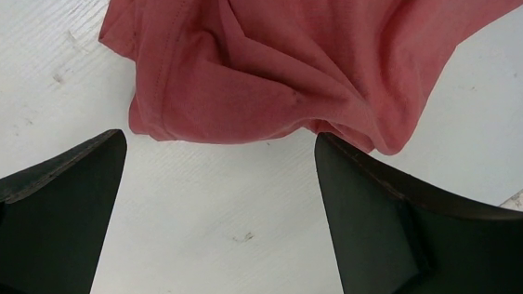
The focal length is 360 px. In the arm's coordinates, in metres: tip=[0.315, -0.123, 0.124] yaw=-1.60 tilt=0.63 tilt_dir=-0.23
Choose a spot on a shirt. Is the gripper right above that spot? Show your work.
Shirt: pixel (311, 8)
Spot straight below the gripper: (209, 101)
Error right in the picture ≈ 0.059 m
Error up in the picture ≈ 0.050 m
Picture right, in the arm's axes = (cos(yaw), sin(yaw)) = (cos(-1.60), sin(-1.60)) = (-0.029, -1.000)
Picture up, in the arm's axes = (-sin(yaw), cos(yaw)) = (1.000, -0.029)
Move = error right · picture right + error up · picture up = 0.059 · (-0.029, -1.000) + 0.050 · (1.000, -0.029) = (0.048, -0.060) m
Goal = tip + move = (0.315, -0.123) + (0.048, -0.060) = (0.363, -0.183) m
Distance to move = √(0.048² + (-0.060)²) = 0.077 m
Lined up (within 0.02 m)? 0.077 ≥ 0.02, so no
